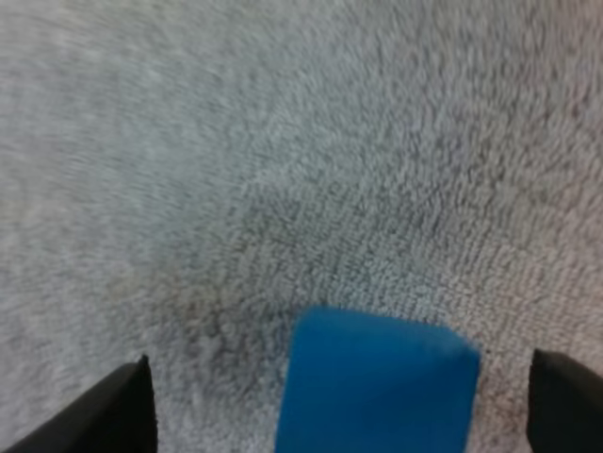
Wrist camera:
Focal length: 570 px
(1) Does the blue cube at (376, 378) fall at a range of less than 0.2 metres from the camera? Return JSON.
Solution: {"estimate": true}
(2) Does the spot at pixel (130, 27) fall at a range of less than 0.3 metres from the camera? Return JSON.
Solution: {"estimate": true}
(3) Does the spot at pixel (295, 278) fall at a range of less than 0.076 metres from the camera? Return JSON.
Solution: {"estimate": false}
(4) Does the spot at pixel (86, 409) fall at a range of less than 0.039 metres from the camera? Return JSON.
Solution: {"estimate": false}
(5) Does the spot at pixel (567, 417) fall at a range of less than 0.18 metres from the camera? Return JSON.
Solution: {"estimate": true}
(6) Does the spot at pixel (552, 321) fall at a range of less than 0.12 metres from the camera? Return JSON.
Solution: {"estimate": false}
